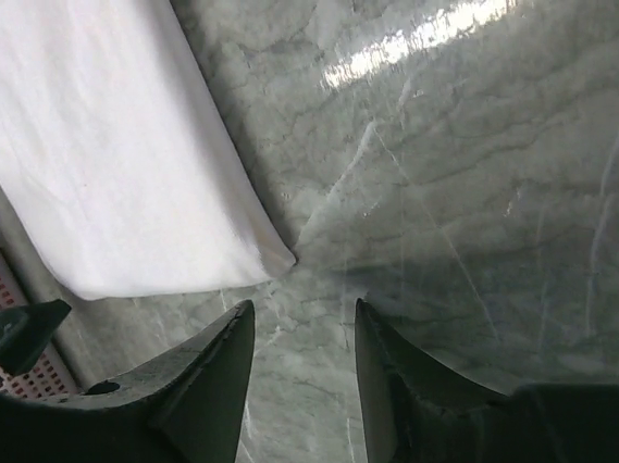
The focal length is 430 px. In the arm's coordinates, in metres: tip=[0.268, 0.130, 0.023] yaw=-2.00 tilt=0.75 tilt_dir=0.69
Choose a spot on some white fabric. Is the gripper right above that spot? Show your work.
White fabric: at (90, 116)
Going straight down, the gripper lands at: (330, 292)
Offset right in the picture ≈ -0.115 m
Offset up in the picture ≈ 0.051 m
Picture right, in the arm's axes = (cos(yaw), sin(yaw)) = (cos(-2.00), sin(-2.00)) = (-0.416, -0.909)
Picture up, in the arm's axes = (-sin(yaw), cos(yaw)) = (0.909, -0.416)
Move = offset right × picture right + offset up × picture up = -0.115 × (-0.416, -0.909) + 0.051 × (0.909, -0.416) = (0.094, 0.083) m
Goal = tip + move = (0.268, 0.130) + (0.094, 0.083) = (0.362, 0.213) m
Length of the move = √(0.094² + 0.083²) = 0.125 m
Lined up (within 0.02 m)? 0.125 ≥ 0.02, so no
